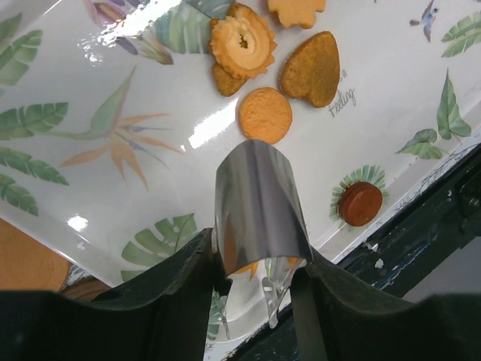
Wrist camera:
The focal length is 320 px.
<question>Estimate the distance between the fingertips and the orange biscuit at pixel (264, 110). Report lengths in centimeters. Roughly is fine. Say it as you would aloud.</question>
<answer>twelve centimetres</answer>
